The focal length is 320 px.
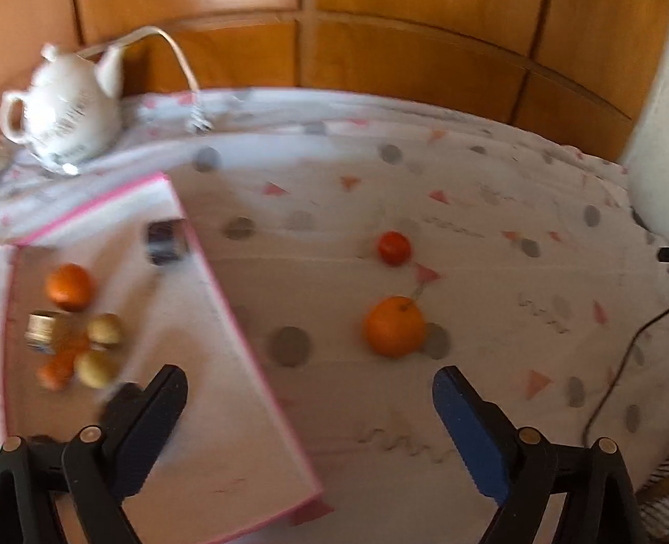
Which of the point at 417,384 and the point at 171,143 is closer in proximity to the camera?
the point at 417,384

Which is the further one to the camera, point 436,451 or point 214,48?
point 214,48

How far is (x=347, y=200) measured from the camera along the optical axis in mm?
315

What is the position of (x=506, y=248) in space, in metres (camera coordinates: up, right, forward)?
(0.026, 0.185, 0.304)

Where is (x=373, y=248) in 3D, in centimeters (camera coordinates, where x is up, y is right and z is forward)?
(2.0, 3.4, 27.7)

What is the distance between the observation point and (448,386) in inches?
3.84

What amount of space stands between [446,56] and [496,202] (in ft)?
0.85

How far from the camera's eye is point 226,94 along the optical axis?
1.350ft

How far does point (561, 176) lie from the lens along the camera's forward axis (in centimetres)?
40.7

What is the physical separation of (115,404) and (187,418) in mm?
46

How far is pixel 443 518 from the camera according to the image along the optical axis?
0.14m

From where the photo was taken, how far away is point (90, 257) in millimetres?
229

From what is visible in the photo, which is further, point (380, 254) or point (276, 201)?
point (276, 201)

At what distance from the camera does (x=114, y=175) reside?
11.31 inches

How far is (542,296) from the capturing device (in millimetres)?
267

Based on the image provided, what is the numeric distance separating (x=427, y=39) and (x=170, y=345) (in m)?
0.52

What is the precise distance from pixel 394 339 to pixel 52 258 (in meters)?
0.32
